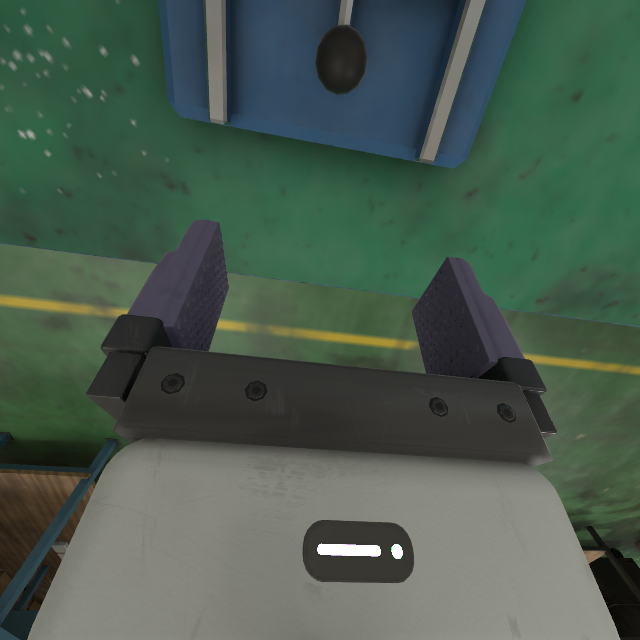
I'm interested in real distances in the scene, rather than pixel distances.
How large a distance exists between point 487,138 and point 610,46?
0.335ft

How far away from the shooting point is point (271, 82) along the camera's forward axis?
0.199 m

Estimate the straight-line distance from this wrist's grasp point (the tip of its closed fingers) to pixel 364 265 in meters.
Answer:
0.196

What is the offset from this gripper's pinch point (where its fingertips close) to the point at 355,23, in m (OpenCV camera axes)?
(0.019, -0.174, 0.055)

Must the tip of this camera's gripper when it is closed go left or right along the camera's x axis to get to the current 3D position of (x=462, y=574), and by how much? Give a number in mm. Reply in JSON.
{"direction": "right", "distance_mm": 20}

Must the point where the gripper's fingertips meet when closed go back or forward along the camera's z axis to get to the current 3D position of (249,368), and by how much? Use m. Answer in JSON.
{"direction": "back", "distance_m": 0.064}

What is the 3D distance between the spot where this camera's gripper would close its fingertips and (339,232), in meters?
0.181

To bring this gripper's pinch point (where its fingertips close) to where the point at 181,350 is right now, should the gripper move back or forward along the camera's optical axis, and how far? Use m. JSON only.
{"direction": "back", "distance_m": 0.064}

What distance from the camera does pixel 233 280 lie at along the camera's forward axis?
122.9 centimetres

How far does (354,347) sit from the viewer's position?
1448mm

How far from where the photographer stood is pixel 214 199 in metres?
0.274

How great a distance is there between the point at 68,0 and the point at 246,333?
4.027ft

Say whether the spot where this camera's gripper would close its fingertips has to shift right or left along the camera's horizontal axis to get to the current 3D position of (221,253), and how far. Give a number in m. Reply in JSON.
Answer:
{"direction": "left", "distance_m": 0.046}

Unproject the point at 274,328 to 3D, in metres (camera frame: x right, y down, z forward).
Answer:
(-0.223, 0.042, 1.369)

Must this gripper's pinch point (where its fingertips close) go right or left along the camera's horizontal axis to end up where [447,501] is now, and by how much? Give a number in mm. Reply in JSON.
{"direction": "right", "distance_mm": 20}

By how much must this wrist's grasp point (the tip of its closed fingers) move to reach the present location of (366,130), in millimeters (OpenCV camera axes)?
(31, -124, 86)

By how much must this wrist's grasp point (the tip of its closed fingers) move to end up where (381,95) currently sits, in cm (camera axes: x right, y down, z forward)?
(4.0, -14.3, 7.5)

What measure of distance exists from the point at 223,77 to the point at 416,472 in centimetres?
24.4

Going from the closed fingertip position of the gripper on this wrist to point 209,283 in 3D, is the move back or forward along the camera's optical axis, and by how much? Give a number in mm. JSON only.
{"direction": "back", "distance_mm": 26}

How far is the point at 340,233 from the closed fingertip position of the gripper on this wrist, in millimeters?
181
